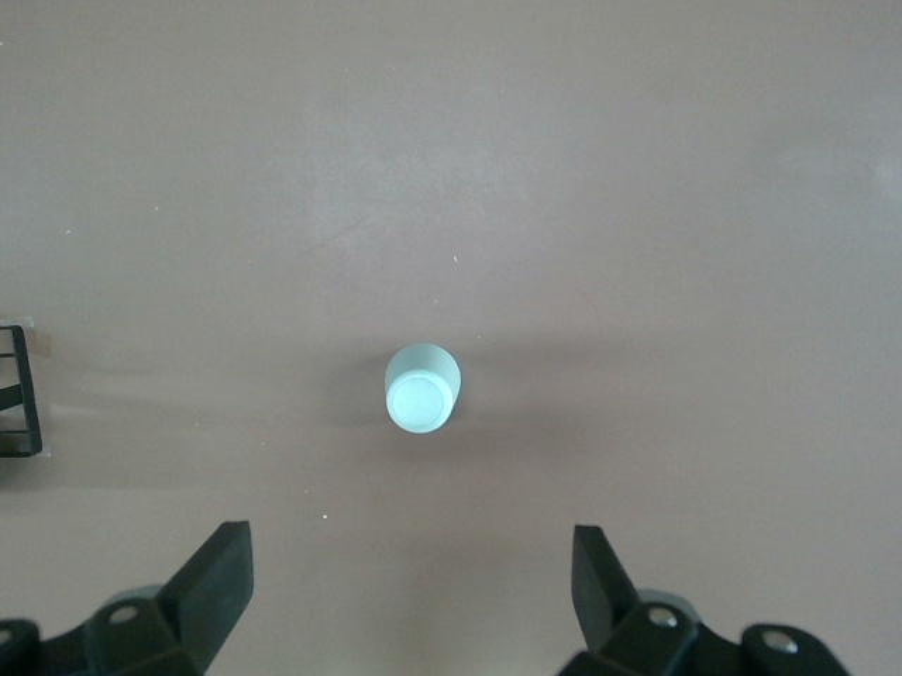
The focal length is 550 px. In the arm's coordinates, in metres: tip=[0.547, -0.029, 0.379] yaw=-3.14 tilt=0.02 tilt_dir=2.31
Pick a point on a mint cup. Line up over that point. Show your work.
Mint cup: at (419, 389)
Where the gripper would land: (435, 358)
Error right in the image ≈ -0.013 m
Error up in the image ≈ -0.020 m
Image right, in the arm's axes = (cos(yaw), sin(yaw)) = (cos(-3.14), sin(-3.14)) = (-1.000, -0.002)
Image up, in the arm's axes = (-sin(yaw), cos(yaw)) = (0.002, -1.000)
Move = error right × image right + error up × image up = -0.013 × (-1.000, -0.002) + (-0.020) × (0.002, -1.000) = (0.013, 0.020) m
Target = tip + move = (0.547, -0.029) + (0.013, 0.020) = (0.560, -0.009) m
Length of the move = √(0.013² + 0.020²) = 0.024 m
Already lined up (within 0.02 m)? 0.024 ≥ 0.02, so no
